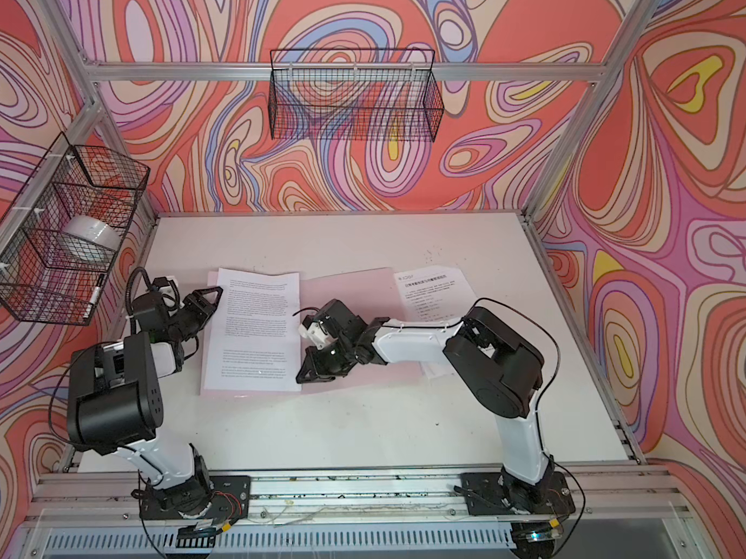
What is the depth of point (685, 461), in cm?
73.8
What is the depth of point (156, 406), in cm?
49.6
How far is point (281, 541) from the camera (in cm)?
70.7
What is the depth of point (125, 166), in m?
0.869
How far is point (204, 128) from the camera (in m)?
1.060
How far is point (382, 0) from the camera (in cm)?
84.1
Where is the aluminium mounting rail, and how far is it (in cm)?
(643, 494), 76.7 cm
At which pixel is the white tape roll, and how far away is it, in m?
(84, 235), 0.720 m
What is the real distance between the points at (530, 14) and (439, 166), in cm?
41.6
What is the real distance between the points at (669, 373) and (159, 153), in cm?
128.2
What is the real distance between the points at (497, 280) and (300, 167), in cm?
63.7
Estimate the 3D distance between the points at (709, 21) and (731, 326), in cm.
53.4
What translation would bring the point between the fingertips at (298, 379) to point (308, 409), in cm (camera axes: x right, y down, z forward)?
2.4, 5.6, -2.8
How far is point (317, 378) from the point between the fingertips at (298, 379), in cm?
10.3
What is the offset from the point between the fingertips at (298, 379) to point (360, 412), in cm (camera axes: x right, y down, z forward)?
13.6, 5.9, -3.5
